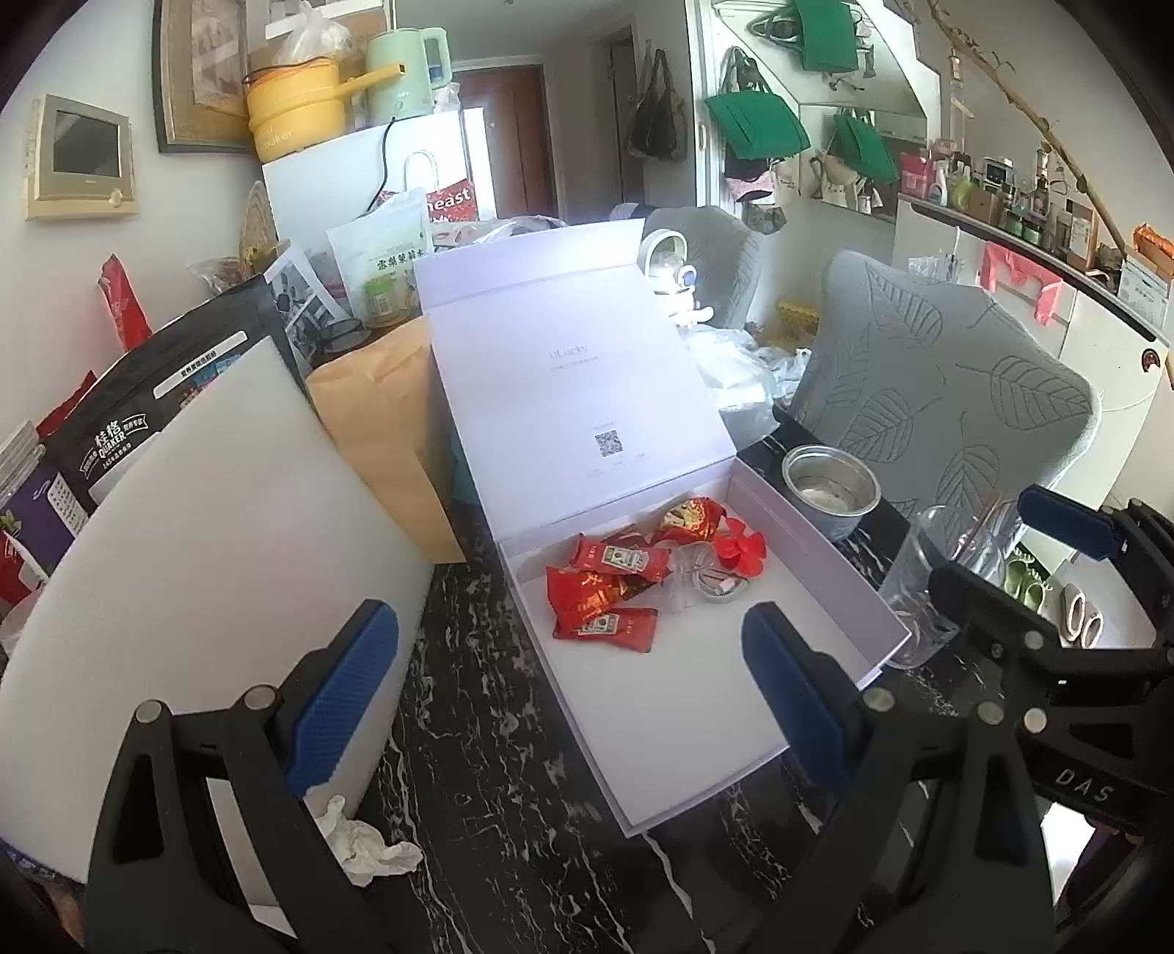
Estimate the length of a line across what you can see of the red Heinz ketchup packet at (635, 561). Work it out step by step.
Actual size ≈ 7.2 cm
Endpoints: (576, 552), (668, 567)
Size in pixels = √((668 - 576)² + (567 - 552)²) = 93 px
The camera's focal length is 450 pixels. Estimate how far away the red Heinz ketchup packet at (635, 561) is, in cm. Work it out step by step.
Depth = focal length × actual size / size in pixels = 450 × 7.2 / 93 = 34.8 cm
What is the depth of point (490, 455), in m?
0.351
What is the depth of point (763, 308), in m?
2.185
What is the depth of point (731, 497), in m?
0.410
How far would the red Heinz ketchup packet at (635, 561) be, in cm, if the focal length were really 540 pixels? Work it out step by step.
Depth = focal length × actual size / size in pixels = 540 × 7.2 / 93 = 41.8 cm
